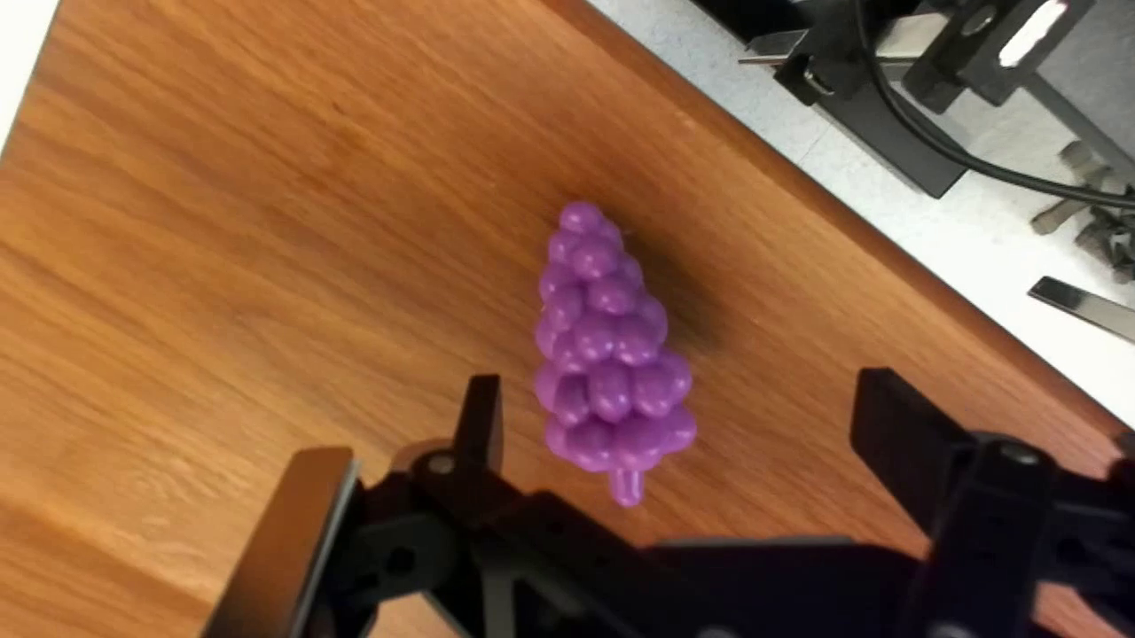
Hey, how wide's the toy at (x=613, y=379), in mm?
Maybe 32 millimeters.
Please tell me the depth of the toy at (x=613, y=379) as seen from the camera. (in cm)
Roughly 16.1 centimeters.
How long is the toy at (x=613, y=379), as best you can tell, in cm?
8.2 centimeters, roughly.
